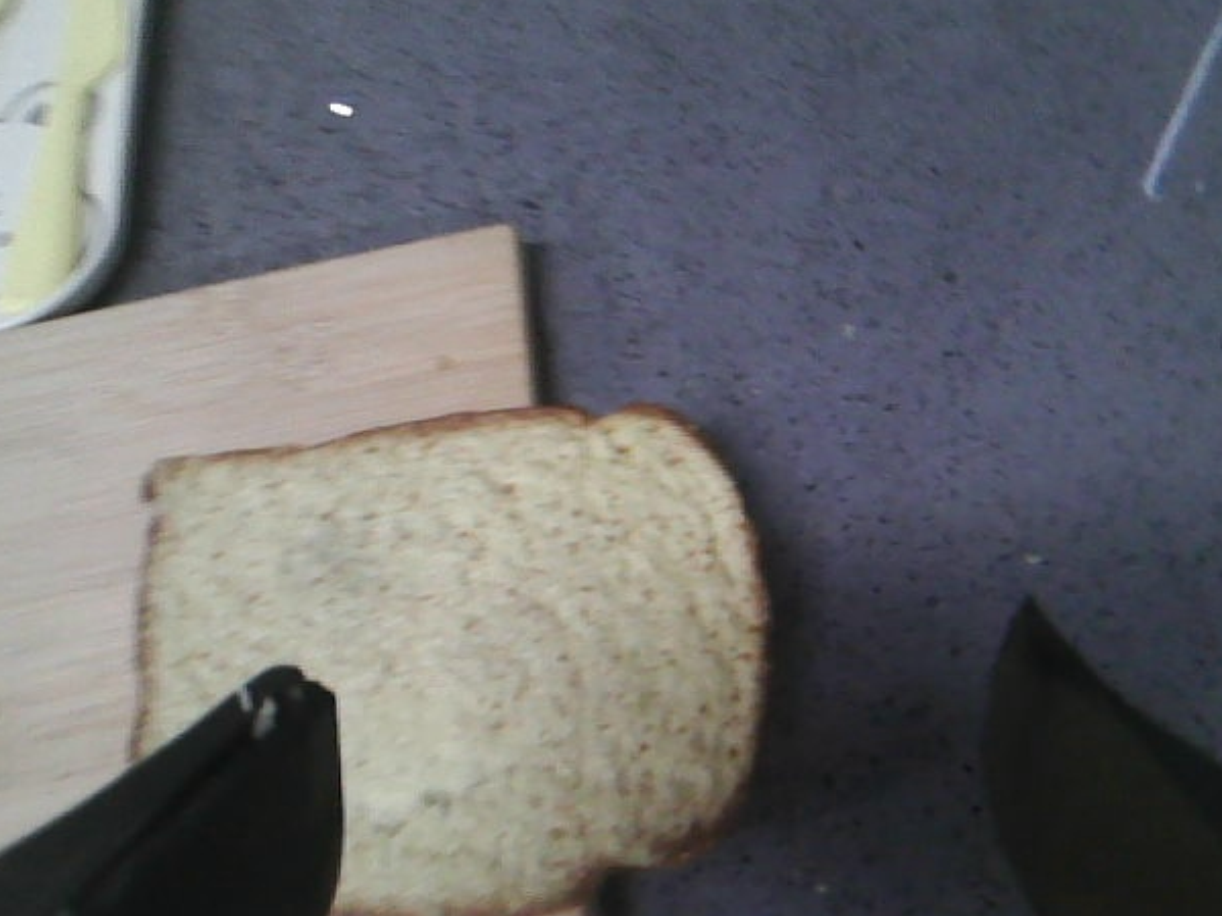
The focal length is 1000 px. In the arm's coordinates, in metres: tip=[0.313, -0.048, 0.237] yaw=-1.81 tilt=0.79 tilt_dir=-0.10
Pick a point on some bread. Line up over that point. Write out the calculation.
Bread: pixel (447, 653)
Where the gripper would land: (726, 808)
Error right in the image: about -0.061 m
Error up in the image: about 0.034 m
Image right, in the arm's axes = (cos(yaw), sin(yaw)) = (cos(-1.81), sin(-1.81)) = (-0.237, -0.972)
Image up, in the arm's axes = (-sin(yaw), cos(yaw)) = (0.972, -0.237)
Move = error right * image right + error up * image up = -0.061 * (-0.237, -0.972) + 0.034 * (0.972, -0.237) = (0.048, 0.051) m
Goal = tip + move = (0.313, -0.048) + (0.048, 0.051) = (0.361, 0.003) m
Distance to move = sqrt(0.048^2 + 0.051^2) = 0.070 m
Lined up to begin with (within 0.02 m)? 0.070 >= 0.02, so no
